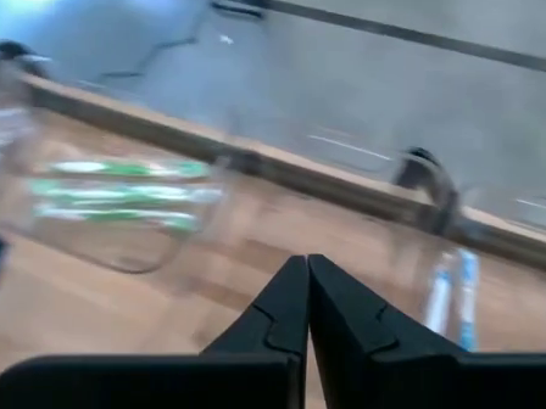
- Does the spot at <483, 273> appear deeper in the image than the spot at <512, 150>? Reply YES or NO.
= NO
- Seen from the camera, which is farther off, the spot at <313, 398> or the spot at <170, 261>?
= spot at <170, 261>
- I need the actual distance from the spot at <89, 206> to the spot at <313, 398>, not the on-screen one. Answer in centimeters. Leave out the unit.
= 29.0
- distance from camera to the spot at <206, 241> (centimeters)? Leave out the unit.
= 40.5
